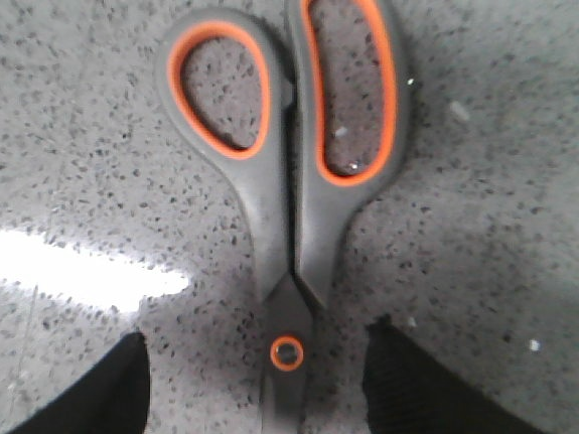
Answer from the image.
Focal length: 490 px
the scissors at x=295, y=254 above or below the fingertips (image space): above
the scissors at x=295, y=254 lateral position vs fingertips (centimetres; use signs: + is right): +1.1
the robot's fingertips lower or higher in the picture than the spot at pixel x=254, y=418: higher
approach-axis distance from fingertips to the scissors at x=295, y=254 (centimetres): 4.5
